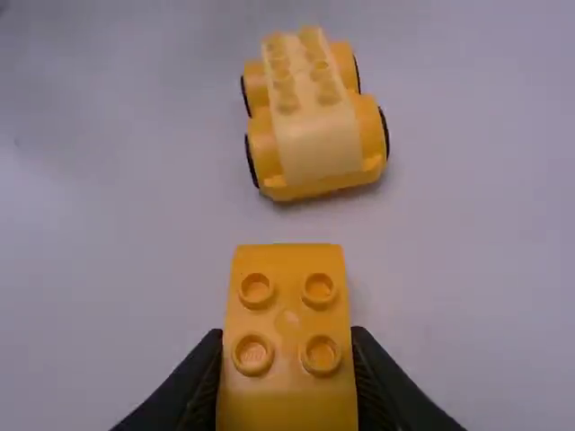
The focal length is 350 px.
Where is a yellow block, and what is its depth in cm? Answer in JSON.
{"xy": [288, 379], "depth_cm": 8.0}
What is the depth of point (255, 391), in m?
0.080
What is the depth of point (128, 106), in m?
0.235
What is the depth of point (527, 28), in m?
0.212
